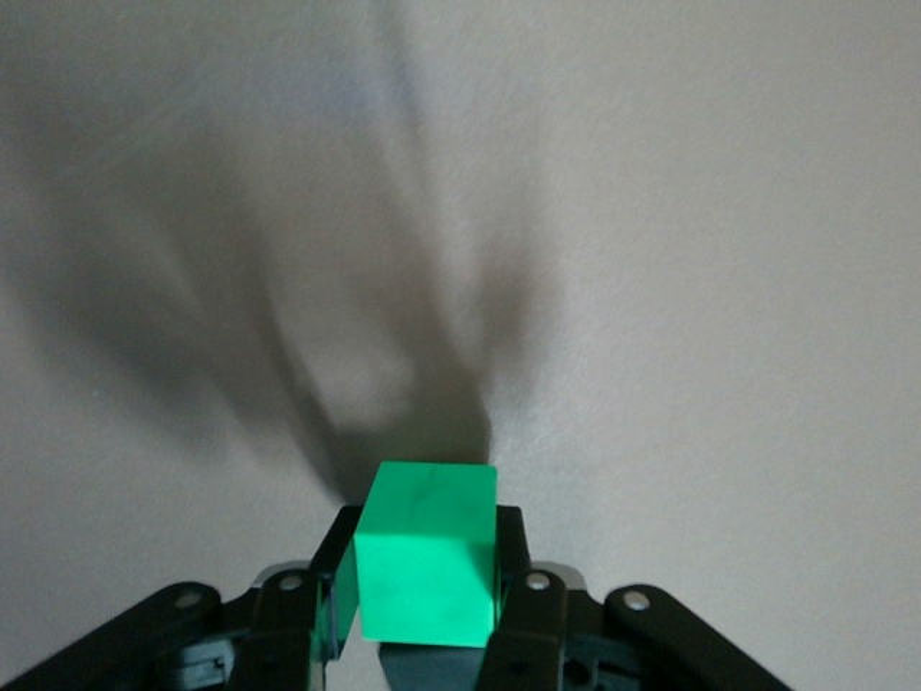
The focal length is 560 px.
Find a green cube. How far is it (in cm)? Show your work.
Position in the image: (429, 554)
Edges: (425, 464), (425, 644)
Size in pixels = 644 - 464 = 180 px
Actual size ≈ 4.5 cm
Depth = focal length · actual size / size in pixels = 560 · 4.5 / 180 = 14.0 cm
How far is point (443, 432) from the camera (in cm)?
16.7
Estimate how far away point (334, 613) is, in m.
0.125
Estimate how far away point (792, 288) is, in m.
0.157
